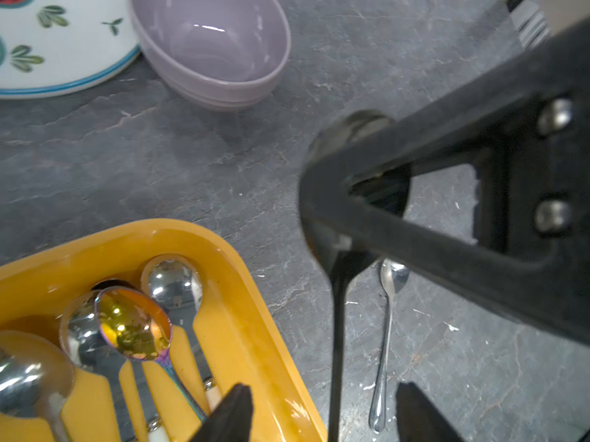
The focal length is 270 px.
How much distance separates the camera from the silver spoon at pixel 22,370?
~5.9 inches
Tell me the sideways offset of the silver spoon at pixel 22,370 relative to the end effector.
6.6 inches left
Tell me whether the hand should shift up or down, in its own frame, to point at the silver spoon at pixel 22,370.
down
